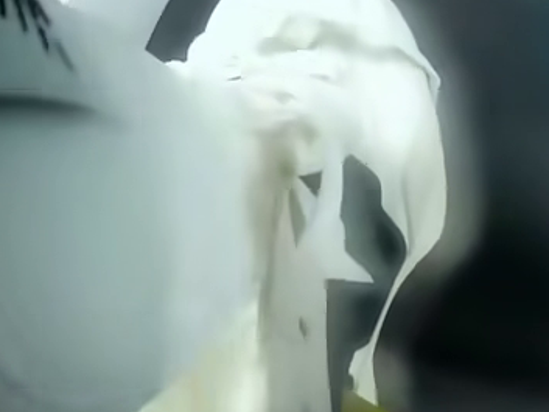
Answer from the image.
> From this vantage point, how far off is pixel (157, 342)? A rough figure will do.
The depth is 9 in.
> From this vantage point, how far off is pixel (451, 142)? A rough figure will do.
The depth is 7 in.
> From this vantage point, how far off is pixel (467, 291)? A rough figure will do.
The depth is 6 in.
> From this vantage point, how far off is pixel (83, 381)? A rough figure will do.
The depth is 10 in.
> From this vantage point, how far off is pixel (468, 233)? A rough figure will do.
The depth is 6 in.
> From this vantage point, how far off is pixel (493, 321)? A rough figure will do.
The depth is 6 in.
